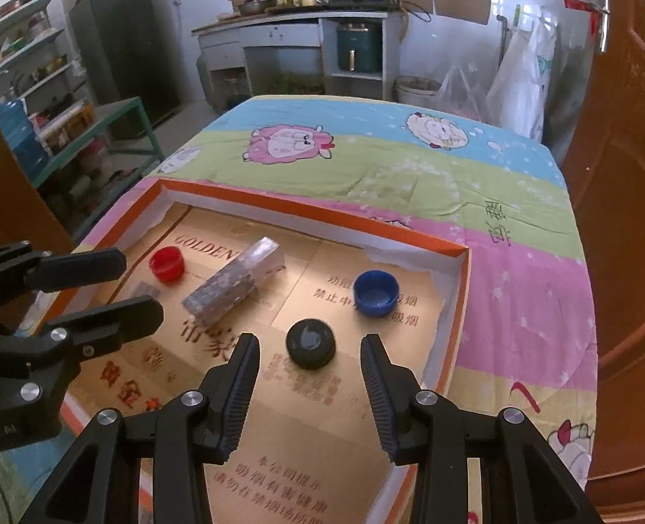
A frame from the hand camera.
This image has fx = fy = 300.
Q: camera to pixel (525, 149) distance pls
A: 13.1 in
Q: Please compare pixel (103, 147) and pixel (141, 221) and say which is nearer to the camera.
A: pixel (141, 221)
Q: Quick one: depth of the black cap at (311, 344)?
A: 6.6 in
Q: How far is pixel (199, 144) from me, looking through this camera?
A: 15.2 in
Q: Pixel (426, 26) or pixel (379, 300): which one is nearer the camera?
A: pixel (379, 300)
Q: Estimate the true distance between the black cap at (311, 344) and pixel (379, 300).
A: 2.2 in
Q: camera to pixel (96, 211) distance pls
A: 46.6 in
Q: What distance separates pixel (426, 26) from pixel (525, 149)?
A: 60.7 in
